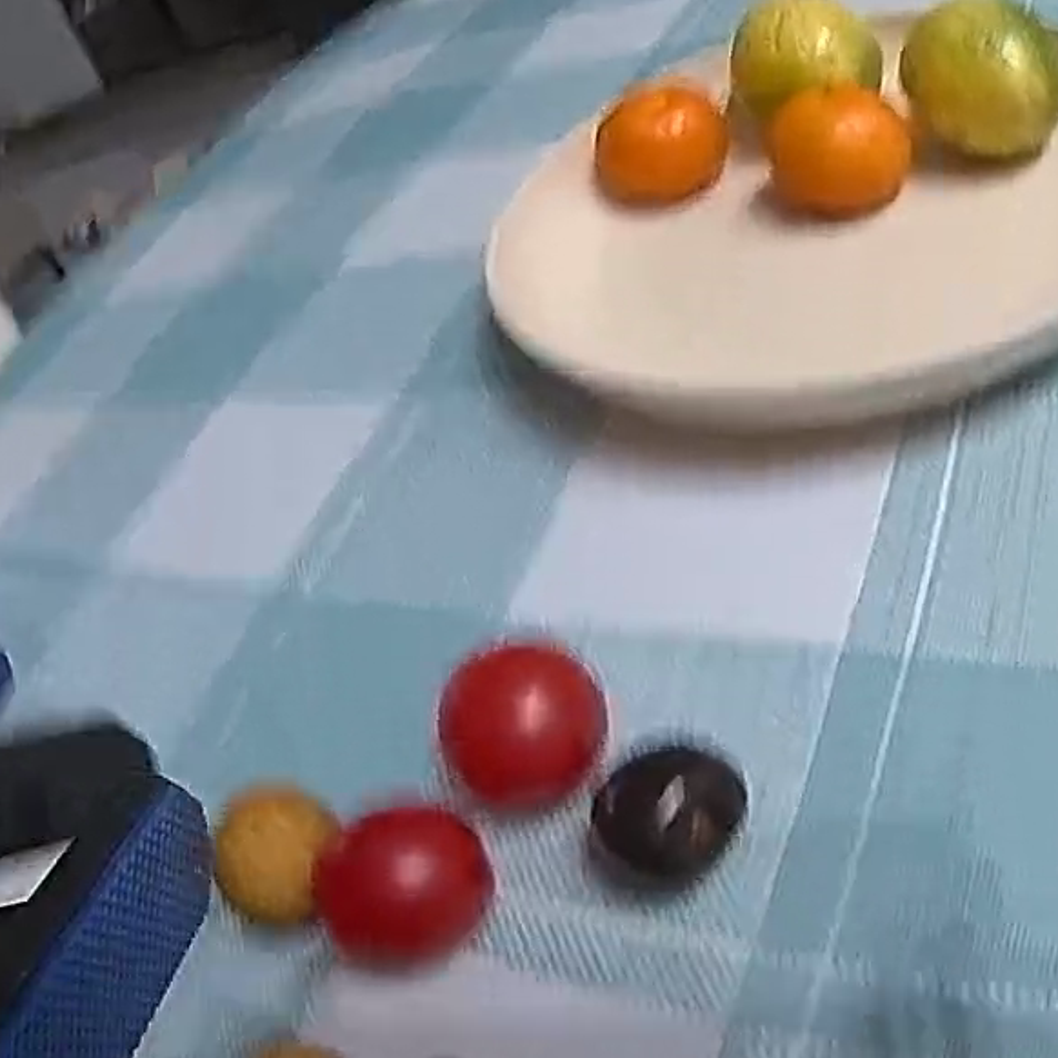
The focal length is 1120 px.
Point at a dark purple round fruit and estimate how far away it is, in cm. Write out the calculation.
Position in the image: (669, 808)
Edge pixels: (616, 862), (722, 756)
Size in the image = √((722 − 616)² + (862 − 756)²) = 150 px
True size ≈ 2.6 cm
Depth = focal length × true size ÷ size in the image = 1120 × 2.6 ÷ 150 = 19.4 cm
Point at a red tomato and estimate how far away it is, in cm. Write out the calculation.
Position in the image: (519, 726)
Edge pixels: (439, 725), (606, 725)
Size in the image = 606 − 439 = 167 px
True size ≈ 3.1 cm
Depth = focal length × true size ÷ size in the image = 1120 × 3.1 ÷ 167 = 20.8 cm
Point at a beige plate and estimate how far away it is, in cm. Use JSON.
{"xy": [720, 308], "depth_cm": 31.0}
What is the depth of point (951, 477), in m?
0.24
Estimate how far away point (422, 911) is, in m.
0.18
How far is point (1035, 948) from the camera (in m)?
0.17
